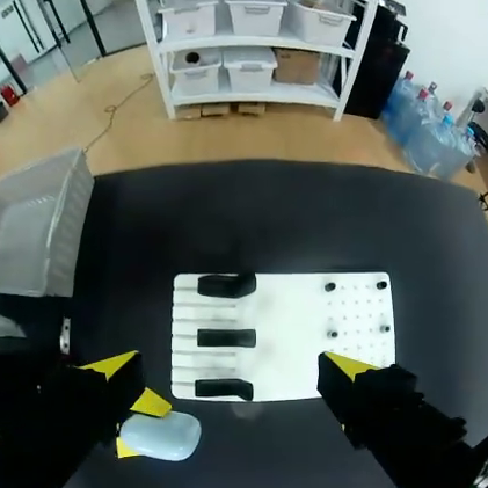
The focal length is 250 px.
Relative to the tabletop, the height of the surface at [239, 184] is zero millimetres.
